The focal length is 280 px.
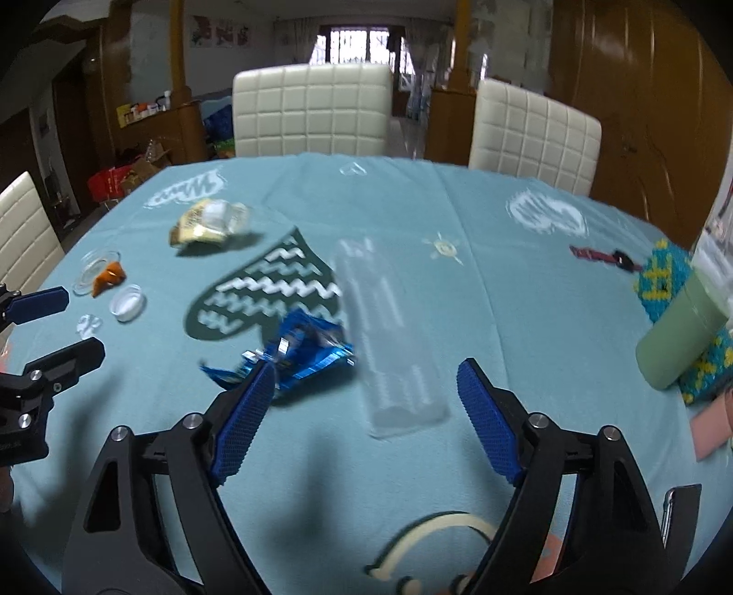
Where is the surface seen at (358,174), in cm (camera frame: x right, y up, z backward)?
(-1.2, 18.7, -41.8)

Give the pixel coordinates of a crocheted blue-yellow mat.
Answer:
(664, 279)

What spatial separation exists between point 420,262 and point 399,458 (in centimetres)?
17.7

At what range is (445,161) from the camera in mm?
1702

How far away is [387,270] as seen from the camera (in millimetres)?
224

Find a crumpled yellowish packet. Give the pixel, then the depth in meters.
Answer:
(208, 224), 0.254 meters

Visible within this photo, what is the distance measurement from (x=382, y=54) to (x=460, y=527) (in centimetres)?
613.4

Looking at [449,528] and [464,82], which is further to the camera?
[464,82]

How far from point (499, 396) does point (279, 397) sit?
13.1 centimetres

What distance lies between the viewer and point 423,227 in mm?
310

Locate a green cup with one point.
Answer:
(678, 338)

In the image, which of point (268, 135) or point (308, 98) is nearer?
point (308, 98)

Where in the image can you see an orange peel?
(108, 276)

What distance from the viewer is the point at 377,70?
48.8 centimetres

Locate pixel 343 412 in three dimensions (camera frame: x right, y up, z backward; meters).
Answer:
(-0.013, -0.072, -0.160)

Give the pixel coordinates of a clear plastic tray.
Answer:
(389, 329)

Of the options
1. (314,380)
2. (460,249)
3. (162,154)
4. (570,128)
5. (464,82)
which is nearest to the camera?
(314,380)

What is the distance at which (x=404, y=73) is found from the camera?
166.02 inches

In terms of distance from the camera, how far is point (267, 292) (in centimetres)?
23.0

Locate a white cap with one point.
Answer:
(128, 302)

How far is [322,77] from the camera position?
509mm

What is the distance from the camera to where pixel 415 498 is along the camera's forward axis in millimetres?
123

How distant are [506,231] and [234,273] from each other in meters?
0.32
